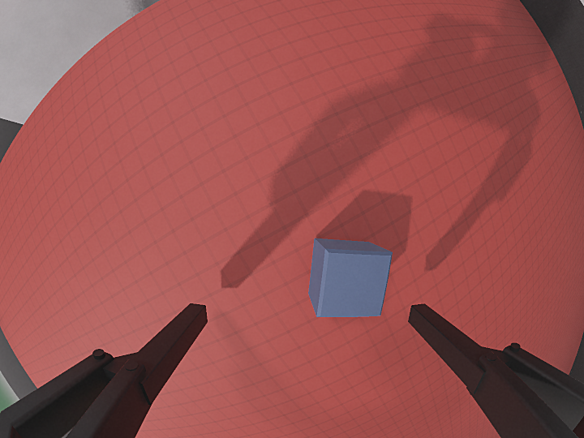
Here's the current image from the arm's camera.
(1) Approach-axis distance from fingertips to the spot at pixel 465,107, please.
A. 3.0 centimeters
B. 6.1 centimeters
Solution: A
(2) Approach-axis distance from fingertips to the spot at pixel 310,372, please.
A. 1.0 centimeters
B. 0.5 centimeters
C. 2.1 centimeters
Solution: C
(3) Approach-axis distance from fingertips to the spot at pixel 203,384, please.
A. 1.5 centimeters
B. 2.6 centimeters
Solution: A
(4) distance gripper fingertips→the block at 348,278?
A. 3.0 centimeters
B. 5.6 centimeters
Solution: A
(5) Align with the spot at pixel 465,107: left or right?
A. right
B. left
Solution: A
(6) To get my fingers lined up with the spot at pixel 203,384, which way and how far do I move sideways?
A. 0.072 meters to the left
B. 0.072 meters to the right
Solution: A
